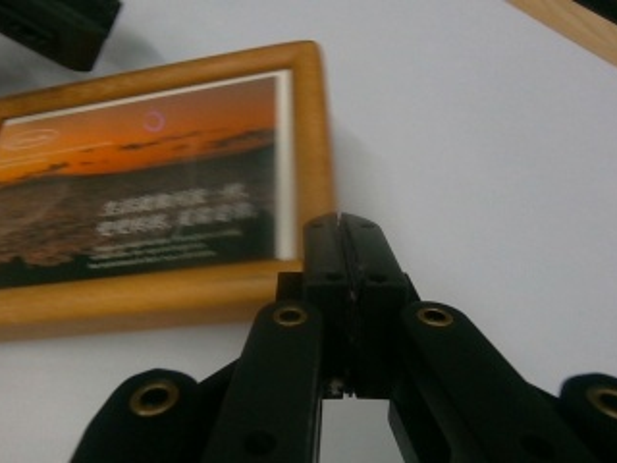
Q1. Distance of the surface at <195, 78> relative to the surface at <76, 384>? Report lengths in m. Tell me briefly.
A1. Around 0.136 meters, point to point.

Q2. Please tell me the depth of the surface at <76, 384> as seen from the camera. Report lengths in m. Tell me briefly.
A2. About 0.159 meters from the camera.

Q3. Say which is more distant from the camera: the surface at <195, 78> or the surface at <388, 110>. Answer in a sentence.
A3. The surface at <388, 110> sits farther back.

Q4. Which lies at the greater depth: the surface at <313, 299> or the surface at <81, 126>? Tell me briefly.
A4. Probably the surface at <81, 126>.

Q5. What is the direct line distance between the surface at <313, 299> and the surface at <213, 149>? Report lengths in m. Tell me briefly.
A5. Straight line: 0.103 meters.

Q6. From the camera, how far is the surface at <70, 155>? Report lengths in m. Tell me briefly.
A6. Estimated at 0.178 meters.

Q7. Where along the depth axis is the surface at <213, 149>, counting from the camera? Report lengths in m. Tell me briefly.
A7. Depth: 0.163 meters.

